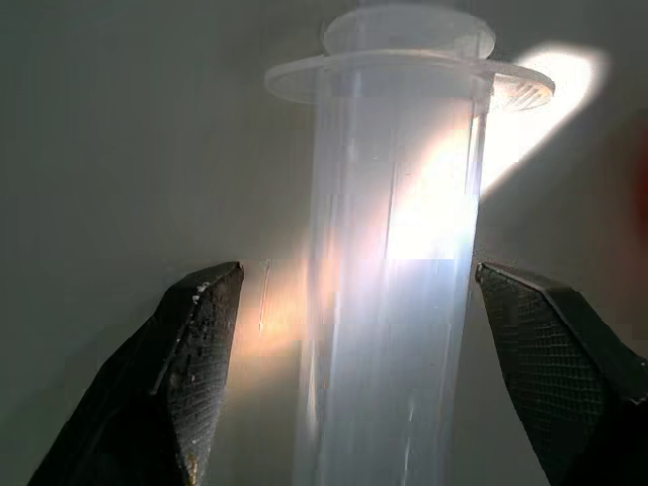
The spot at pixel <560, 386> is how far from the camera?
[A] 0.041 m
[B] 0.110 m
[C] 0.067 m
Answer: [C] 0.067 m
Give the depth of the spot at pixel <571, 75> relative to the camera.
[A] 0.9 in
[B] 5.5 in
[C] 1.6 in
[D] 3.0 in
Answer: [B] 5.5 in
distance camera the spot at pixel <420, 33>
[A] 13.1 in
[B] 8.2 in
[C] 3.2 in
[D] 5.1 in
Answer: [C] 3.2 in
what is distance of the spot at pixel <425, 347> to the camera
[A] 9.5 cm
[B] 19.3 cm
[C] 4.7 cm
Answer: [A] 9.5 cm
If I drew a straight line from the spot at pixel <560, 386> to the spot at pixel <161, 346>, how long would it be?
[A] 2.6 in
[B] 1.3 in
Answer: [A] 2.6 in
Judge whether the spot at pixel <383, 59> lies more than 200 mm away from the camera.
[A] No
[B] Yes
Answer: [A] No
